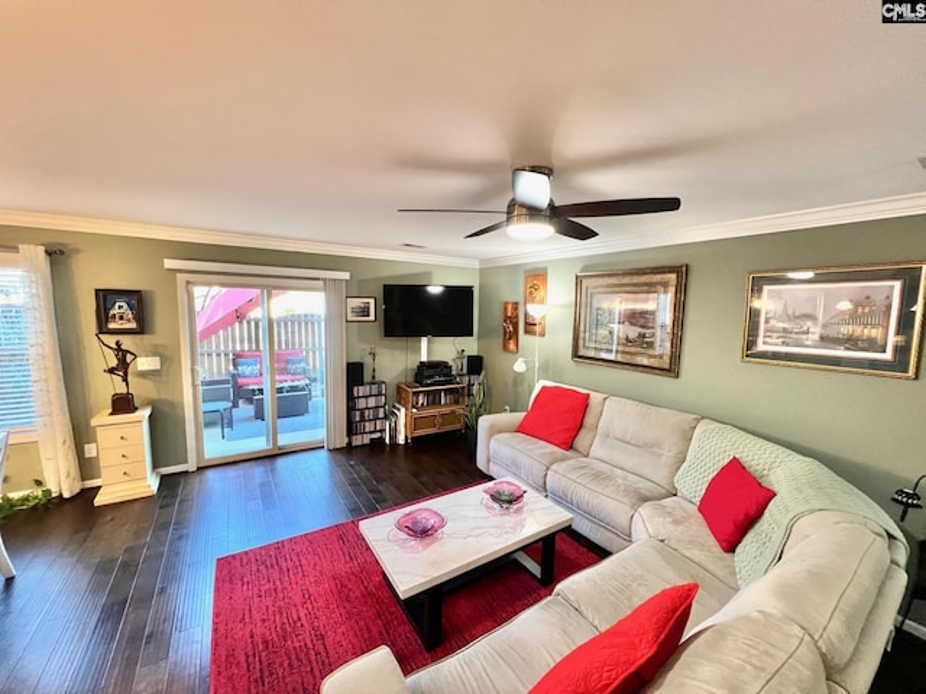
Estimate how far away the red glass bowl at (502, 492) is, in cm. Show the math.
Edge pixels: (484, 492), (525, 492)
Physical size ≈ 27.3 cm
Size in pixels = 525 - 484 = 41 px
Focal length ≈ 370 px
Depth = focal length * physical size / size in pixels = 370 * 27.3 / 41 = 246.4 cm
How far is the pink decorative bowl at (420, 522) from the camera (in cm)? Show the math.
Edge pixels: (395, 527), (444, 517)
Physical size ≈ 29.1 cm
Size in pixels = sqrt((444 - 395)^2 + (527 - 517)^2) = 50 px
Depth = focal length * physical size / size in pixels = 370 * 29.1 / 50 = 215.3 cm
